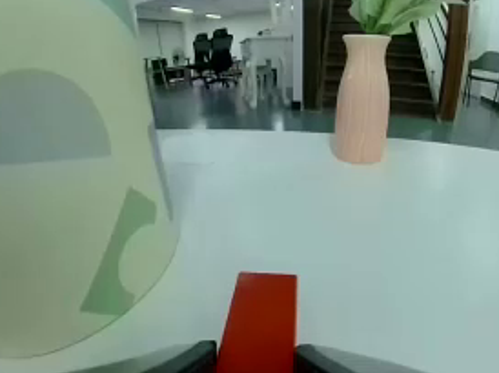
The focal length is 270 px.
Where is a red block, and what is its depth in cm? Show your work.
Pixel: (261, 321)
Edges: (223, 337), (296, 342)
Apparent span = √((296 − 223)² + (342 − 337)²) = 73 px
True span ≈ 3.0 cm
Distance = focal length × true span ÷ apparent span = 270 × 3.0 ÷ 73 = 11.1 cm
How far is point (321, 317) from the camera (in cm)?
12.9
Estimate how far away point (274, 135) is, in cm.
38.1
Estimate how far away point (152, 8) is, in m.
4.428
